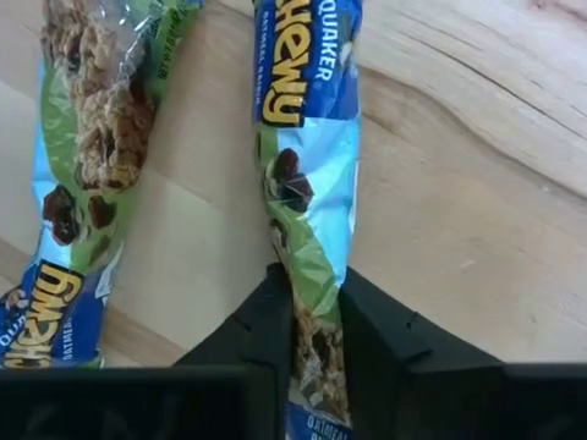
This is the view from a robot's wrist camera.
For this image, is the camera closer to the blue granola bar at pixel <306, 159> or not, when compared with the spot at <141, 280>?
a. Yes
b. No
a
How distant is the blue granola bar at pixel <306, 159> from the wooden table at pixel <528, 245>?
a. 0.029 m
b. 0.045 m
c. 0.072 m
c
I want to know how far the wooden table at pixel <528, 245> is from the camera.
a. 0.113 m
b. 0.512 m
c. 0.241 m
a
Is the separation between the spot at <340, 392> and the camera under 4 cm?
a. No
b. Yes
a
